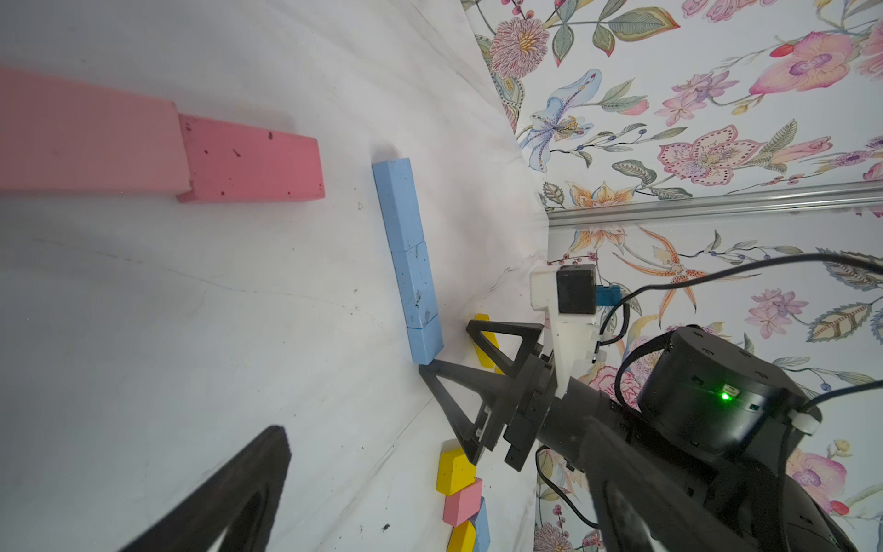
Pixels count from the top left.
At its longest, the small blue block @ column 409, row 261 measures roughly 6 cm.
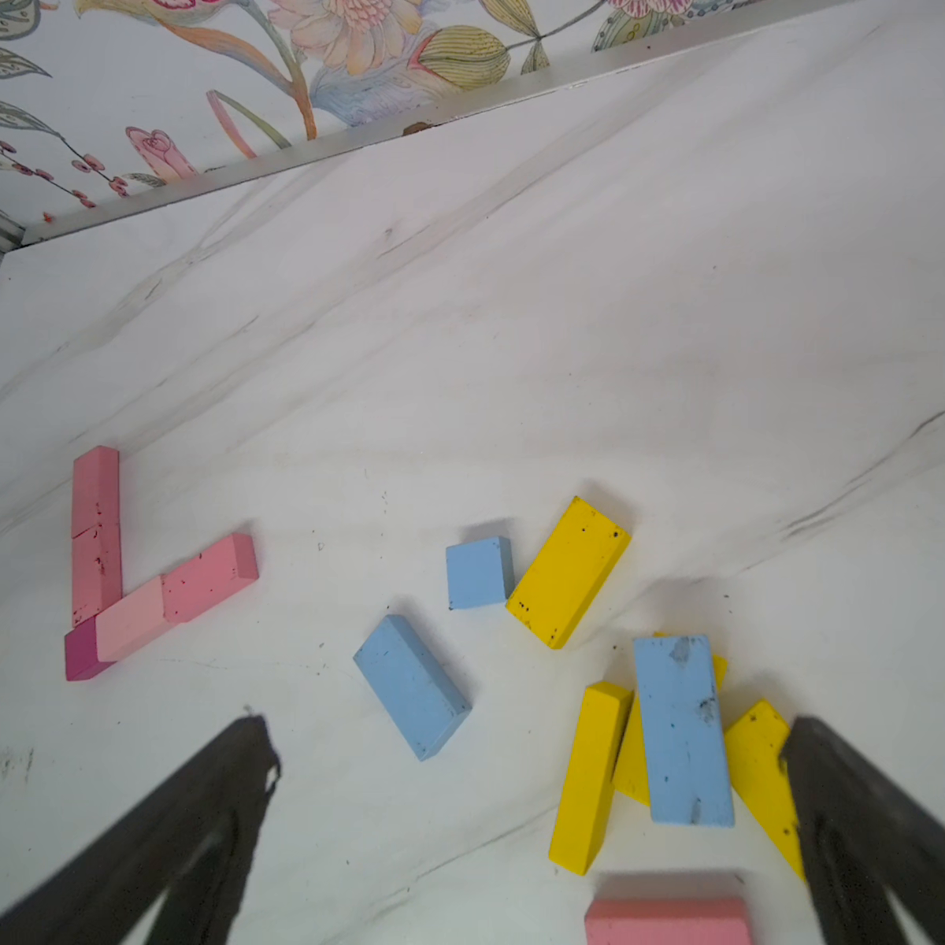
At its longest, the yellow block @ column 557, row 588 measures roughly 6 cm.
